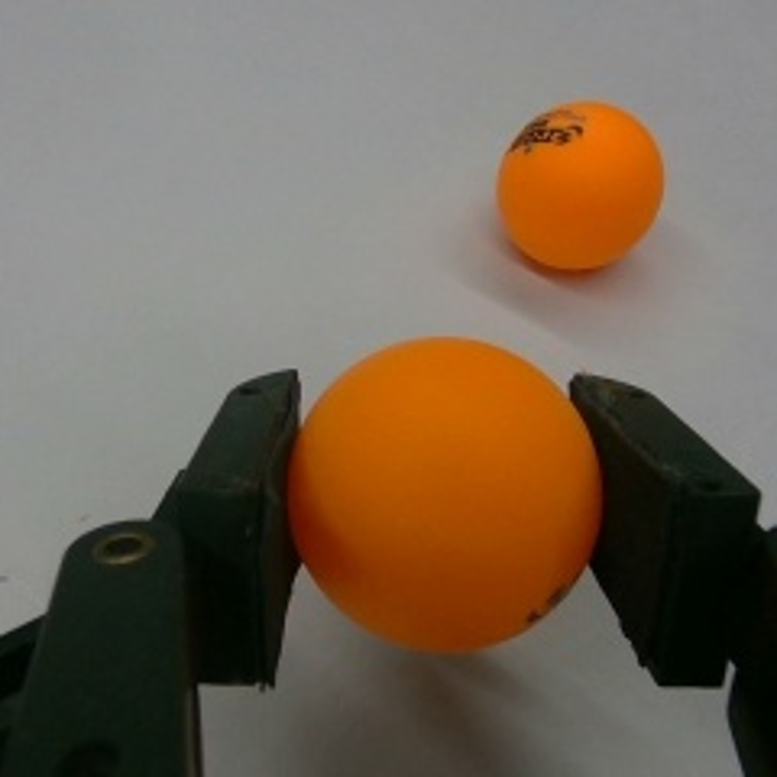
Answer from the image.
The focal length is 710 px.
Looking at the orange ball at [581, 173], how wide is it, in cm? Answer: 3.7 centimeters
